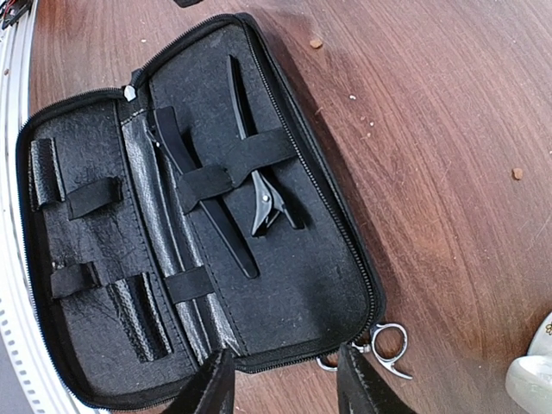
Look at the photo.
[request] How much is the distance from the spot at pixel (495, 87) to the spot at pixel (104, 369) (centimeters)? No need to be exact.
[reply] 33 cm
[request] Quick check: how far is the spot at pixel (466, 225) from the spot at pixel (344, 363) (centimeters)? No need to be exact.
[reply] 13 cm
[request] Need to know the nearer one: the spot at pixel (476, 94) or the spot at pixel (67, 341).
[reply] the spot at pixel (67, 341)
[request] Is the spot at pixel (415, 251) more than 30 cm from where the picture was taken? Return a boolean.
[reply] false
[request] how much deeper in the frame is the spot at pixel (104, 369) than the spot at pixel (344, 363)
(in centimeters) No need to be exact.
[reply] 6 cm
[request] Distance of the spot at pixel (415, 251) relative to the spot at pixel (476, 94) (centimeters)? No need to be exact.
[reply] 12 cm
